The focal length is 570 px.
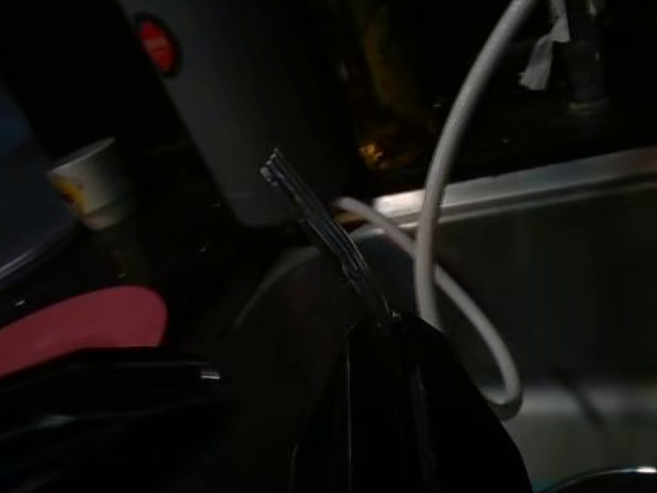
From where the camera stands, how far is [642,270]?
0.378 metres

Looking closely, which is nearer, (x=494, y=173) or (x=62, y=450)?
(x=62, y=450)

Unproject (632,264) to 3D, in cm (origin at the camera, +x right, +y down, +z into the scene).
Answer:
(20.9, 1.3, 37.9)

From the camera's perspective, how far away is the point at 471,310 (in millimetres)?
417

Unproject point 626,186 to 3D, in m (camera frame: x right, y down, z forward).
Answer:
(0.199, -0.040, 0.367)

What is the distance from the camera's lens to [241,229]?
478mm

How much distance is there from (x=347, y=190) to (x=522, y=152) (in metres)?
0.139

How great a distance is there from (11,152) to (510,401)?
539 millimetres

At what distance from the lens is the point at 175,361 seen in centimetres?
11.4

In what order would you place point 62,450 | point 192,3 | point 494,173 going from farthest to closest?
point 494,173 → point 192,3 → point 62,450

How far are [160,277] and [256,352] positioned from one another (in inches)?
4.25

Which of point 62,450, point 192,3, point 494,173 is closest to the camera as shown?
point 62,450

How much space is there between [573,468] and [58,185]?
1.840ft

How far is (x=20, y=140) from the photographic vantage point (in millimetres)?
610

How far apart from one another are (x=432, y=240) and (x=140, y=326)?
7.56 inches

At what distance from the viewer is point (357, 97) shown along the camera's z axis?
434 millimetres

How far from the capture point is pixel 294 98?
0.411 meters

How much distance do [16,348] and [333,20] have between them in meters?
0.333

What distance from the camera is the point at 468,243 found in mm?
421

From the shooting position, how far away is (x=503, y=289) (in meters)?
0.424

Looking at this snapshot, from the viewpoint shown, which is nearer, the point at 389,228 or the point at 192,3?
the point at 192,3

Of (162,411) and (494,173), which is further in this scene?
(494,173)

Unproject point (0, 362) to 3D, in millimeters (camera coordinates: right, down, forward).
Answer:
(-236, 84, 408)
